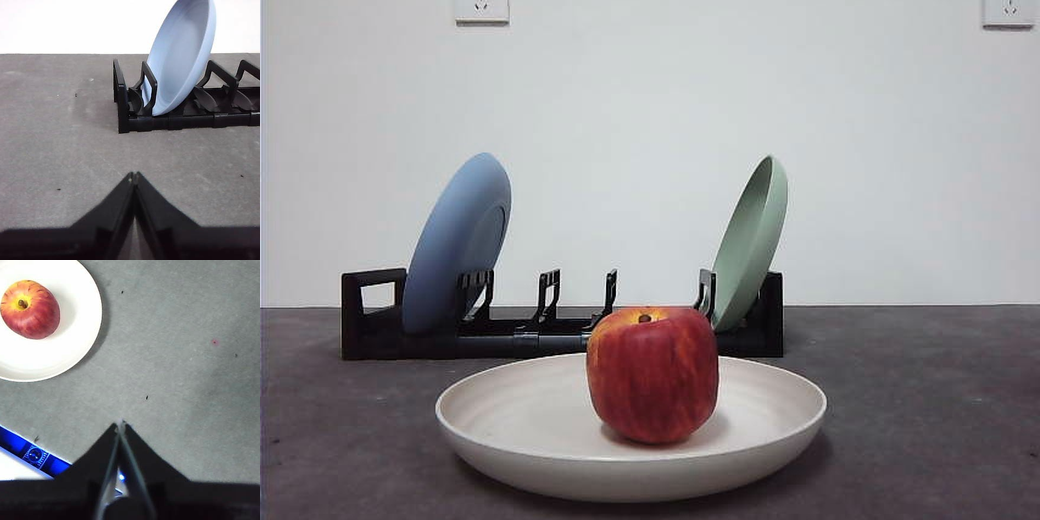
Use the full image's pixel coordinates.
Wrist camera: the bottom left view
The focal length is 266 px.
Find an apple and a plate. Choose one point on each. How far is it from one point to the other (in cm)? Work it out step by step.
Apple: at (31, 309), depth ≈ 32.3 cm
Plate: at (70, 337), depth ≈ 38.5 cm
Offset in the image plane ≈ 4.3 cm
Depth offset = 38.5 - 32.3 = 6.2 cm
Straight-line distance = sqrt(offset in the image plane^2 + depth offset^2) = sqrt(4.3^2 + 6.2^2) = 7.5 cm
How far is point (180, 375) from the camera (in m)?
0.388
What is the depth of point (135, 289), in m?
0.407
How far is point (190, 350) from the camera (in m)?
0.395
